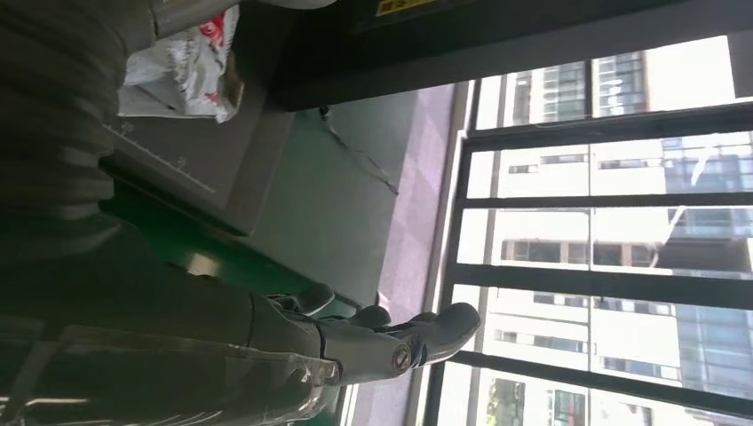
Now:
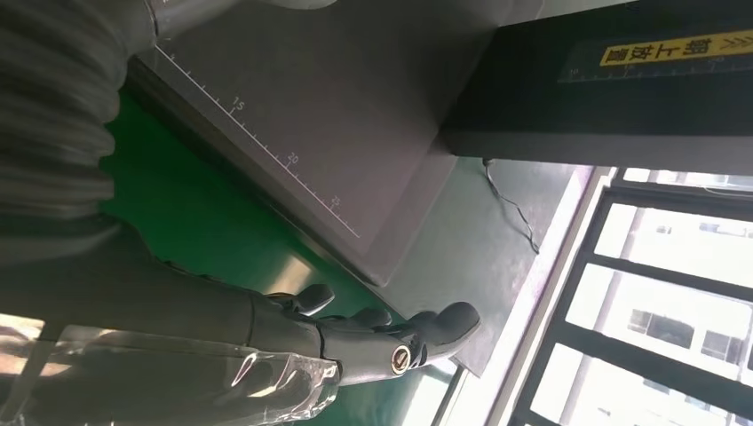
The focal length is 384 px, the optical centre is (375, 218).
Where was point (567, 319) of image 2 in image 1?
[458, 260]
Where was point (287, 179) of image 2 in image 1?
[121, 145]
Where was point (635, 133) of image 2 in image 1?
[403, 60]
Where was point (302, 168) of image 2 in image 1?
[135, 134]
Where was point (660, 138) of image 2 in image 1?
[418, 61]
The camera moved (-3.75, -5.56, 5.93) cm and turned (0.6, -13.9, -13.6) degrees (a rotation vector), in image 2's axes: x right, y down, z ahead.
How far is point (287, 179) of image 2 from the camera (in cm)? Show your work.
Match in image 1: (121, 145)
Lens distortion: small
Without the rotation = (121, 145) rotated by (-0.6, 13.9, 13.6) degrees = (258, 116)
Parallax in y = 116 - 179 = -63 px
Pixels from centre = 116 - 218 = -102 px
Depth = (focal length * move down - pixels from centre * move ahead) / parallax = (384 * (-5.56) - (-102) * 5.93) / (-63) = (-2135.04 - (-604.86)) / (-63) = -1530.18 / (-63) = 24.3 cm
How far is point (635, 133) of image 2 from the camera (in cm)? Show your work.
Match in image 1: (403, 60)
Lens distortion: small
Without the rotation = (403, 60) rotated by (-0.6, 13.9, 13.6) degrees = (538, 78)
Parallax in x = 538 - 635 = -97 px
Pixels from centre = 538 - 375 = 163 px
Depth = (focal length * move right - pixels from centre * move ahead) / parallax = (384 * (-3.75) - 163 * 5.93) / (-97) = (-1440 - 966.59) / (-97) = -2406.59 / (-97) = 24.8 cm
